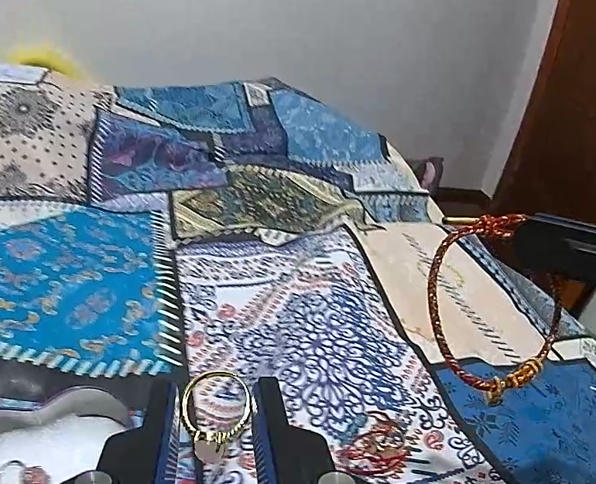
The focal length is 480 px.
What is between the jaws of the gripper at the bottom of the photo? A gold-coloured ring
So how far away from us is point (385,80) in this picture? Approx. 1.811 metres.
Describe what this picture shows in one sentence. A gripper holds a gold-coloured ring over a colourful patchwork-patterned cover, while a red and gold braided bracelet hangs from a dark gripper-like part on the right.
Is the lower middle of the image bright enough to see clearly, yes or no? Yes
